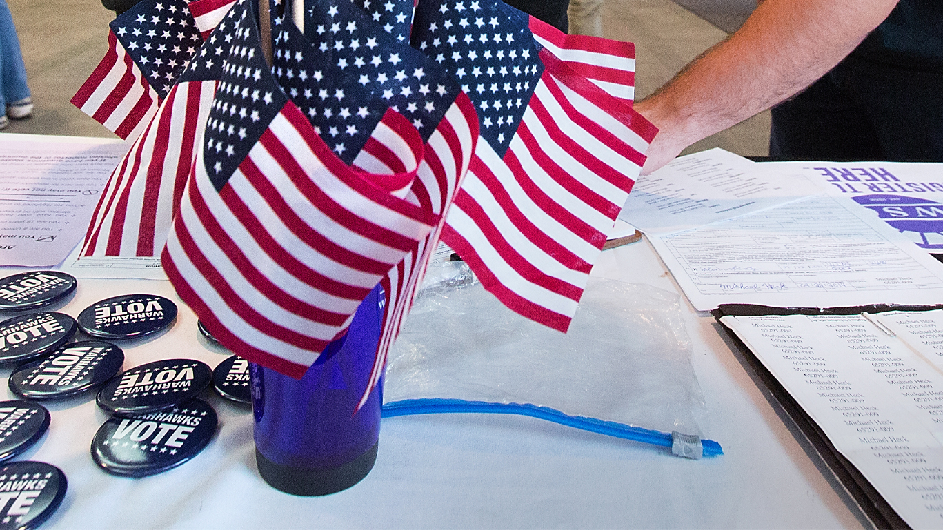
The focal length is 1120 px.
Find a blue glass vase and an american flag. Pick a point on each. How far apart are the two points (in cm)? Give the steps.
Blue glass vase: at (323, 413), depth ≈ 43.6 cm
American flag: at (440, 138), depth ≈ 41.7 cm
Offset across the image ≈ 11.5 cm
Depth offset = 43.6 - 41.7 = 1.9 cm
Distance = sqrt(offset across the image^2 + depth offset^2) = sqrt(11.5^2 + 1.9^2) = 11.7 cm
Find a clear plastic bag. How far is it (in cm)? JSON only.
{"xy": [552, 365], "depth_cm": 54.4}
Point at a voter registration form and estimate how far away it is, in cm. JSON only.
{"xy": [808, 259], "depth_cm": 68.3}
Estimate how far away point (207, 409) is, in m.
0.50
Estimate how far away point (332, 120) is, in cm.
40.7
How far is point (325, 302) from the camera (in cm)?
39.7
